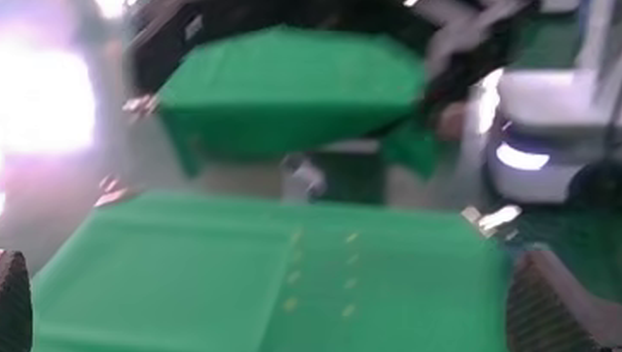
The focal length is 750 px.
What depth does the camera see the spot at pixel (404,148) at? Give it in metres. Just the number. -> 1.47
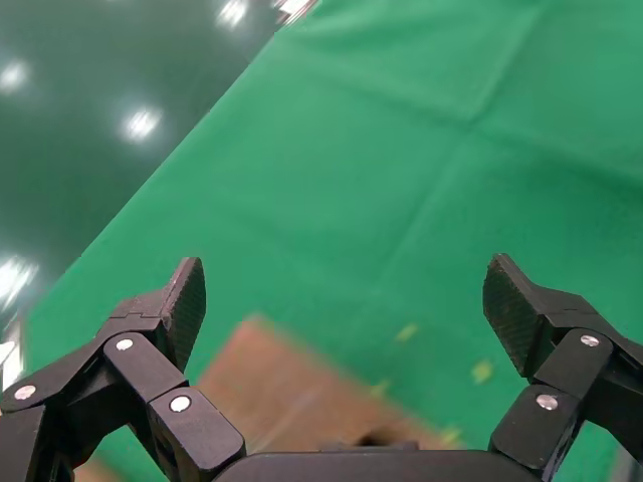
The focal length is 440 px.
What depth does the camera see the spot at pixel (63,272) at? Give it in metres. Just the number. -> 0.49
